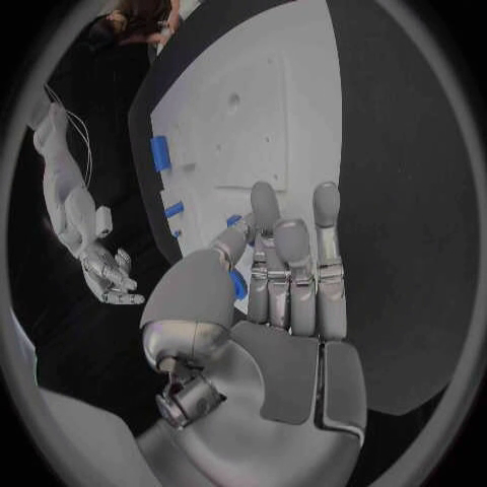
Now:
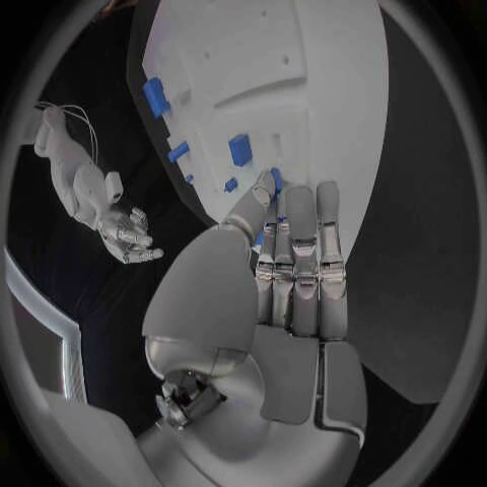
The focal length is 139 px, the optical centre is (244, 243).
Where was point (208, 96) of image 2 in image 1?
[211, 177]
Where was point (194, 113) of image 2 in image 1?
[194, 183]
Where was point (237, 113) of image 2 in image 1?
[234, 198]
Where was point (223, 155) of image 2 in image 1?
[215, 225]
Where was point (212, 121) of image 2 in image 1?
[210, 196]
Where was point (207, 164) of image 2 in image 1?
[198, 228]
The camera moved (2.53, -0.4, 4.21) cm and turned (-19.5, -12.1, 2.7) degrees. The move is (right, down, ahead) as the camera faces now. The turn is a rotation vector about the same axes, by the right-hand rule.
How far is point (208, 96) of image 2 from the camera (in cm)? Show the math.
Same point in image 1: (211, 177)
Lens distortion: too large to triangulate
Estimated depth: about 12.1 cm
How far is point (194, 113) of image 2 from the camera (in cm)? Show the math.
Same point in image 1: (194, 183)
Lens distortion: too large to triangulate
Estimated depth: about 16.1 cm
